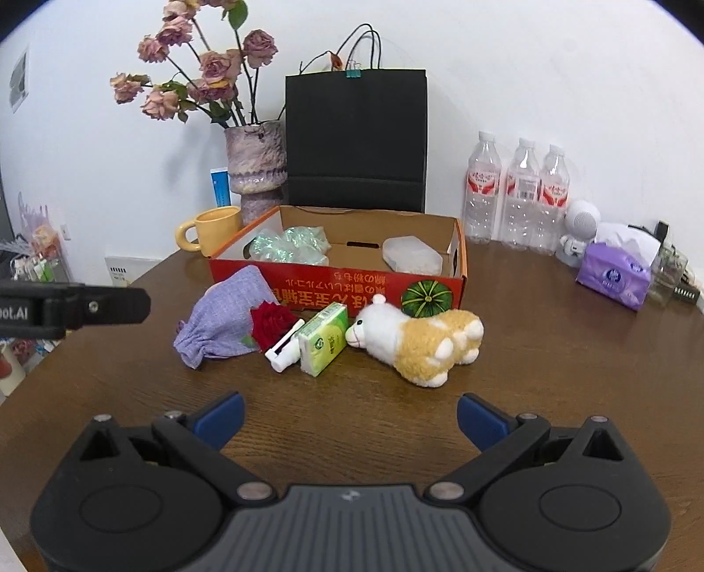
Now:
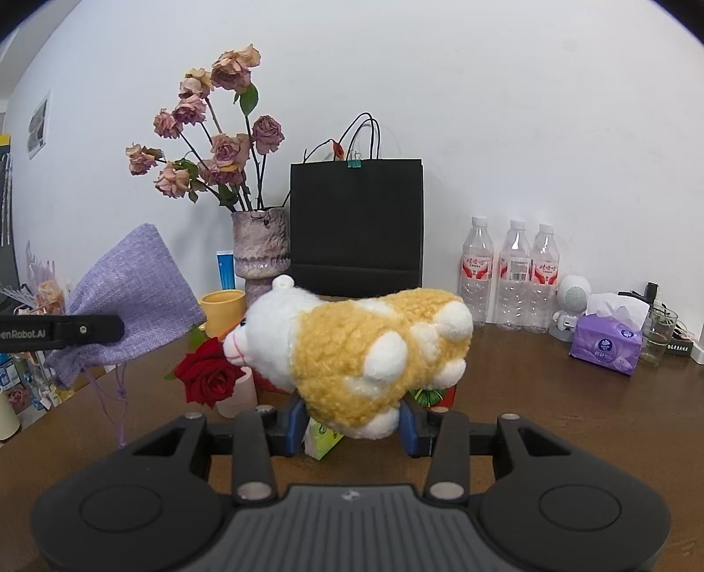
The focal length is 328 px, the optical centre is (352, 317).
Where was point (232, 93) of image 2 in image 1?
[220, 9]
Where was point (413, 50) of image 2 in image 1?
out of view
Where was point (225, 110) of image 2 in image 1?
[213, 27]
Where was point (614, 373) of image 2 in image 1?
[621, 306]
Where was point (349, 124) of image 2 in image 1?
[347, 36]
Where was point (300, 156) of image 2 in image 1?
[295, 69]
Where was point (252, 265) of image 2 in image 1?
[248, 180]
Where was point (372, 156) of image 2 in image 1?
[373, 66]
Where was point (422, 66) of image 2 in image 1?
out of view
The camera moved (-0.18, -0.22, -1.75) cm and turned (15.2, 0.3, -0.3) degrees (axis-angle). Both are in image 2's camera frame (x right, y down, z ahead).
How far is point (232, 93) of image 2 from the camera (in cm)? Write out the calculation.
In image 1: (220, 9)
Lens distortion: too large to triangulate
Depth: about 66.4 cm
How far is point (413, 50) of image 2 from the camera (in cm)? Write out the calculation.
In image 1: out of view, so can't triangulate
Depth: about 52.1 cm
